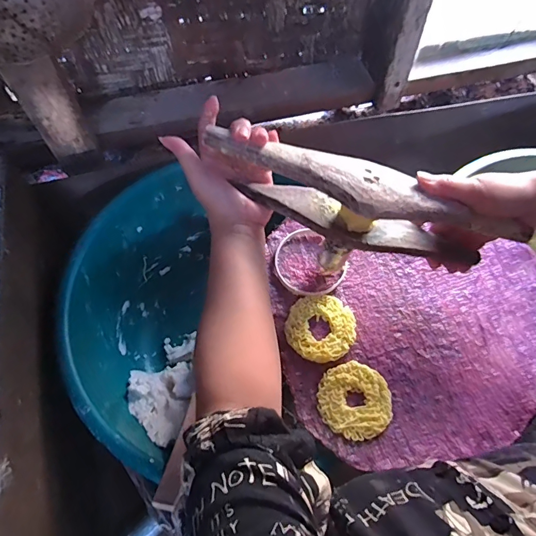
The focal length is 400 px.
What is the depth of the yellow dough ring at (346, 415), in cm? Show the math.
Opposite edges: (354, 360), (354, 442)
Actual size: about 8.7 cm
Apparent size = 442 - 360 = 82 px
Depth = focal length * actual size / apparent size = 400 * 8.7 / 82 = 42.4 cm
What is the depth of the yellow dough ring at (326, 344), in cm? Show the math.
Opposite edges: (284, 329), (355, 329)
Actual size: about 8.3 cm
Apparent size = 355 - 284 = 71 px
Depth = focal length * actual size / apparent size = 400 * 8.3 / 71 = 46.8 cm
